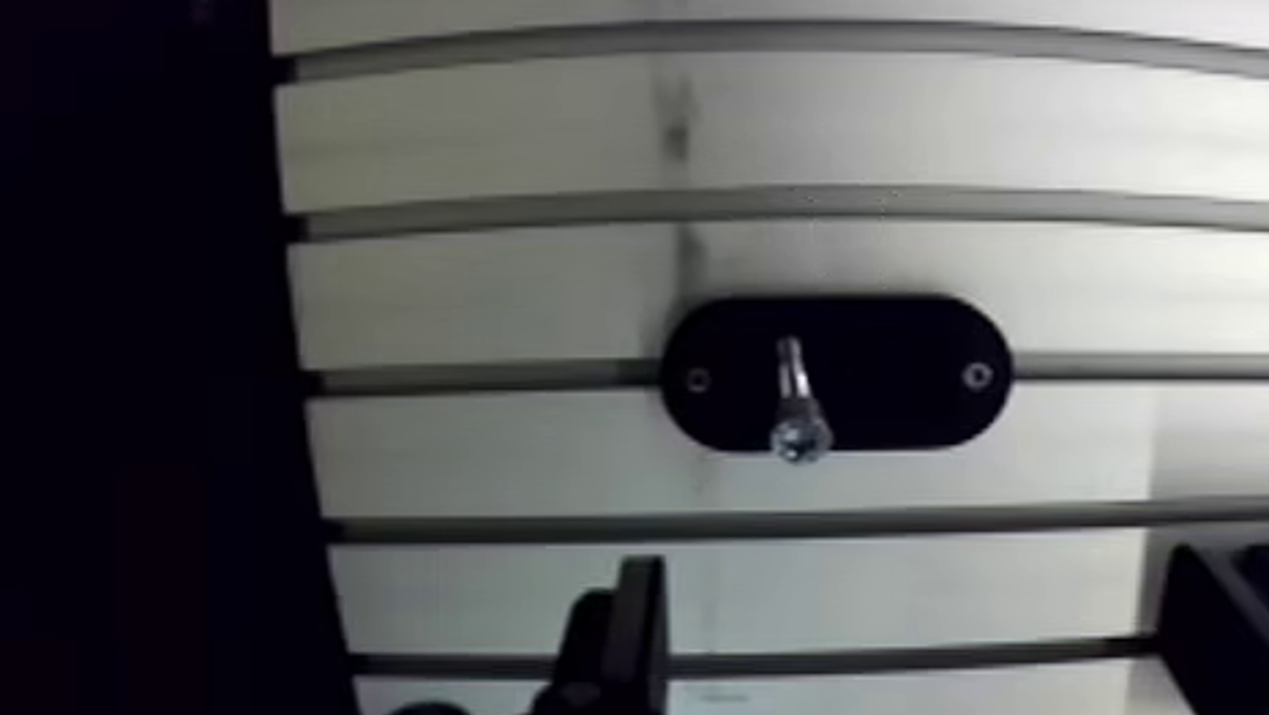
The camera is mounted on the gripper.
**Question:** Measured horizontally, which side edge of the photo is a longer distance from the low black oval holder @ [899, 356]: left or right?
**Answer:** left

**Question:** Rotate the picture 90 degrees clockwise: which edge, bottom or top, is the low black oval holder @ [899, 356] now closer to?
**Answer:** bottom

